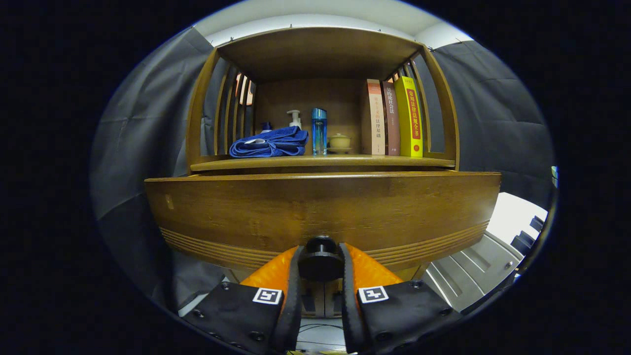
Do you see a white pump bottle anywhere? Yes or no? yes
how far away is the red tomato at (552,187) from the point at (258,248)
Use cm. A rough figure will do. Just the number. red tomato not found
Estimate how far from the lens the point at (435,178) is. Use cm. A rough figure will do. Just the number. 14
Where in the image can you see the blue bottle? (319,130)
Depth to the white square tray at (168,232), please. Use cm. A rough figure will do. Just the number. not in this picture
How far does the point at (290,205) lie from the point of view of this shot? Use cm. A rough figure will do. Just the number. 14
